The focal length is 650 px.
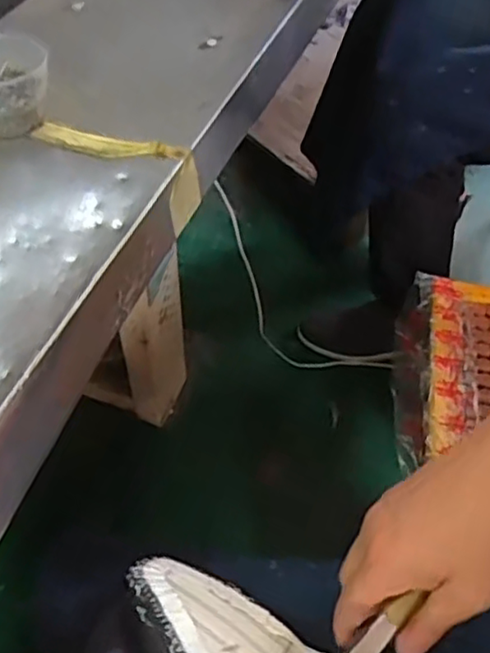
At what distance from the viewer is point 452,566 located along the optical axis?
0.349 meters

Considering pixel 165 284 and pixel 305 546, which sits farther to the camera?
pixel 305 546

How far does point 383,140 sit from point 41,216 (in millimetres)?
569

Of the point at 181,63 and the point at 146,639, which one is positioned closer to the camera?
the point at 146,639

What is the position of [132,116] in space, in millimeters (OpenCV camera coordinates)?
(-89, -167, 515)

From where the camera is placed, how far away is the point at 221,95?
1.658 feet

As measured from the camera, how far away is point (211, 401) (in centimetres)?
108.8

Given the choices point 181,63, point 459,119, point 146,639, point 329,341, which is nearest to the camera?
point 146,639

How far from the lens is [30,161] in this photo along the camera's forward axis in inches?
17.94

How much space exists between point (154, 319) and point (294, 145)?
0.615 m

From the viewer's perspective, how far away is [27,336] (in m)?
0.373

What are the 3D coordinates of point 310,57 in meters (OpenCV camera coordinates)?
(0.154, -0.637, 1.501)

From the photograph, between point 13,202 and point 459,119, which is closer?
point 13,202

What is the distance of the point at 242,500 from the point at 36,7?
762 millimetres

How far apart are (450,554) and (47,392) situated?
233 millimetres

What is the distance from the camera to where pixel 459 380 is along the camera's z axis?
2.062ft

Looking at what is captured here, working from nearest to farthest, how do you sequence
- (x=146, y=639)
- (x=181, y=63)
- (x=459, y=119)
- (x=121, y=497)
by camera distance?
(x=146, y=639) < (x=181, y=63) < (x=459, y=119) < (x=121, y=497)

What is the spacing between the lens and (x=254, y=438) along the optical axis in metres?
1.085

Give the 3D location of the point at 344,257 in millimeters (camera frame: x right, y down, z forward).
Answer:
(198, -136, 1275)

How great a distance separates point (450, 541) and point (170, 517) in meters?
0.732

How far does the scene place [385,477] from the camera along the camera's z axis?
3.460 feet

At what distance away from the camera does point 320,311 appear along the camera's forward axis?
113.0 cm

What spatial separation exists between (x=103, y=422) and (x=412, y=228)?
562 millimetres
